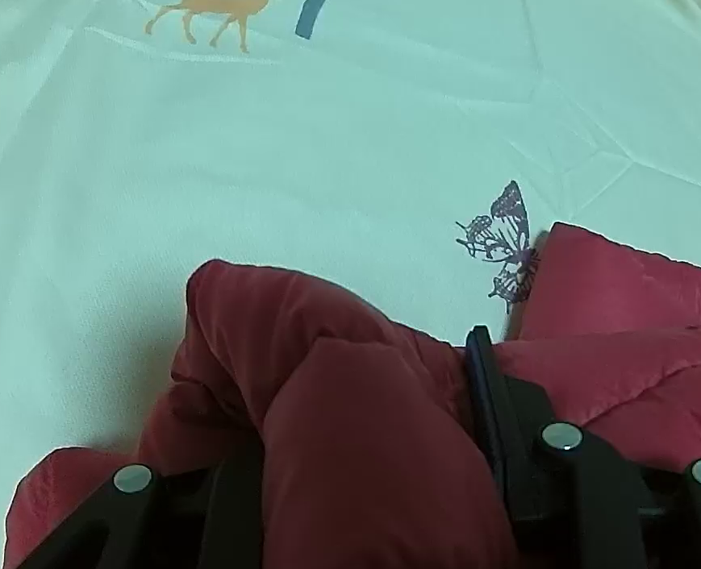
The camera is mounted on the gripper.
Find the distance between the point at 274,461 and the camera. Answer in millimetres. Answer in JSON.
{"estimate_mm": 82}

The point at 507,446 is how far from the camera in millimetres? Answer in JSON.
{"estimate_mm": 83}

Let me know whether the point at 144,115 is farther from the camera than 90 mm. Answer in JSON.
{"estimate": true}

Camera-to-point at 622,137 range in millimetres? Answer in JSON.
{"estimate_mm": 246}

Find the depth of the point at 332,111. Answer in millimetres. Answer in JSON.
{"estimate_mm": 204}

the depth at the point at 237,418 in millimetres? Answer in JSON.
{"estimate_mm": 111}

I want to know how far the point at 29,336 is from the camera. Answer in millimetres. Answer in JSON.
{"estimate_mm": 136}

